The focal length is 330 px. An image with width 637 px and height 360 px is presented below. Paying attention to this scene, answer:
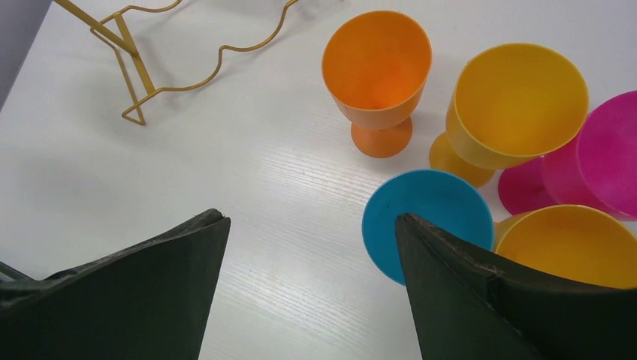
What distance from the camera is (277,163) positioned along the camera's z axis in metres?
0.426

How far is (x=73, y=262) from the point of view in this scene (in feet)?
1.537

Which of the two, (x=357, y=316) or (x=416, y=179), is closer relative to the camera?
(x=416, y=179)

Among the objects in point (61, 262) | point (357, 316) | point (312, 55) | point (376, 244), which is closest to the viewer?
point (376, 244)

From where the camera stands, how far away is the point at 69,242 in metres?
0.475

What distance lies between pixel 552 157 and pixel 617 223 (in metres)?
0.060

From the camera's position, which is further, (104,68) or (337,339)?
(104,68)

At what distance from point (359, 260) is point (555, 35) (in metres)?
0.353

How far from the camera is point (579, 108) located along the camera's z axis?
8.40 inches

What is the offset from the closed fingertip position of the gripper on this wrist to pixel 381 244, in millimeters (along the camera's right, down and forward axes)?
(50, 30, 85)

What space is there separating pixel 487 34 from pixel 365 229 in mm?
322

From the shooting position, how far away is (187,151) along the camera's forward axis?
0.458 meters

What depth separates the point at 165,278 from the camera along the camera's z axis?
90 mm

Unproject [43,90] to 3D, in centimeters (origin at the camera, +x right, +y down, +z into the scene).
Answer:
(-45.7, -14.8, 53.6)

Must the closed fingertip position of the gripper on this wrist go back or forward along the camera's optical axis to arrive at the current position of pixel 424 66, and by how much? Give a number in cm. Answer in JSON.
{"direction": "forward", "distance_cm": 10.6}

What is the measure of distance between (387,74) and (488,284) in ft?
0.890

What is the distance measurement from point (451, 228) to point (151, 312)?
0.674 ft

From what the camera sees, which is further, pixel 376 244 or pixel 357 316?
pixel 357 316

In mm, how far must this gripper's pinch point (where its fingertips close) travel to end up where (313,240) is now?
257

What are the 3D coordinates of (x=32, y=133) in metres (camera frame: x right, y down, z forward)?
(-0.465, -0.073, 0.525)

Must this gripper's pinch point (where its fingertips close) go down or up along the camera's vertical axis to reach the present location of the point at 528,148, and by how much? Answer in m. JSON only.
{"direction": "up", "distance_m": 0.043}

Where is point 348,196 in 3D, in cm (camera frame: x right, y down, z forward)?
(4.0, 2.2, 39.9)

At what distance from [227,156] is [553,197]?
0.365m

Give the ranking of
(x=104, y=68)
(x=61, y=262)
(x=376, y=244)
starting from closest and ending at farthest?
(x=376, y=244) < (x=61, y=262) < (x=104, y=68)

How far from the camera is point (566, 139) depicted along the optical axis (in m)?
0.206

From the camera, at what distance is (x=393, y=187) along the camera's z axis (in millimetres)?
231

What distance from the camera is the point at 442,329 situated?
0.315ft
